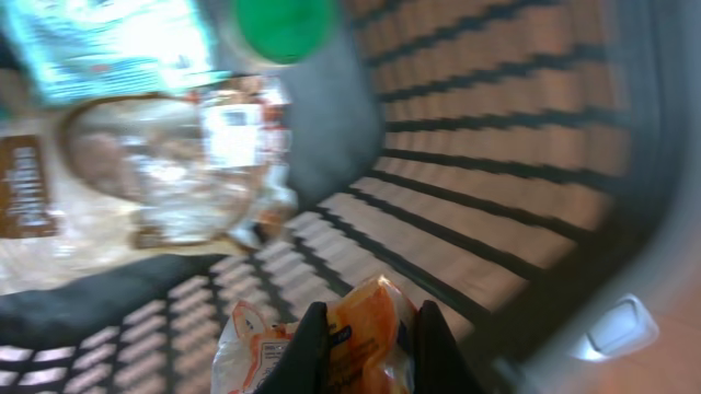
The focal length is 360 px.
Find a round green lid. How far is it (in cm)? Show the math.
Pixel: (283, 25)
Edge pixels: (241, 32), (329, 32)
Apparent span = 329 - 241 = 88 px
Real span ≈ 5.9 cm
Distance from the camera = focal length · real span / apparent span = 360 · 5.9 / 88 = 24.1 cm
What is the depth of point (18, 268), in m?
0.254
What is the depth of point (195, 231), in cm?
28.7
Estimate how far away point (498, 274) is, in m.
0.178
